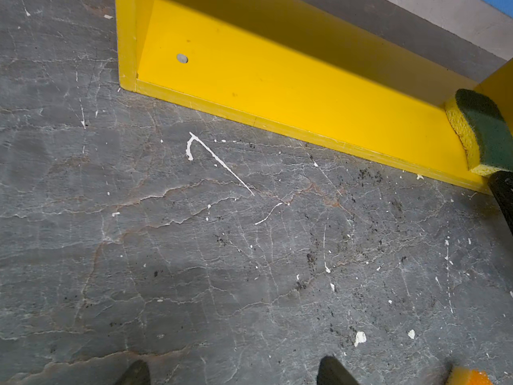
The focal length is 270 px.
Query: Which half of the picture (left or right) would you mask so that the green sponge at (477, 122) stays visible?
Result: Left.
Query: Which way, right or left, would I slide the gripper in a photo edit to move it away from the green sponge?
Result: Left.
